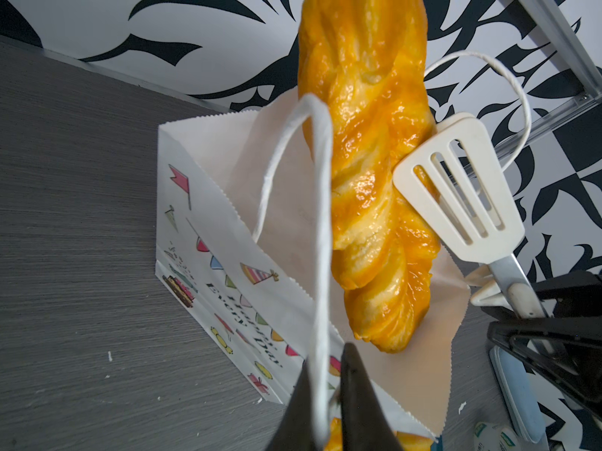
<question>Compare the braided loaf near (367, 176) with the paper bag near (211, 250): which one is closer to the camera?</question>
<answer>The braided loaf</answer>
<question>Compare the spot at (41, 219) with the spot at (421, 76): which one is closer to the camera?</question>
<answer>The spot at (421, 76)</answer>
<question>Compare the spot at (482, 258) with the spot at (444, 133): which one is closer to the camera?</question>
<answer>The spot at (444, 133)</answer>
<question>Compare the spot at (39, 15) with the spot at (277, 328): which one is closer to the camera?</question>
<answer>The spot at (277, 328)</answer>
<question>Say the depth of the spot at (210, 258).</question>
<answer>7.5 in</answer>
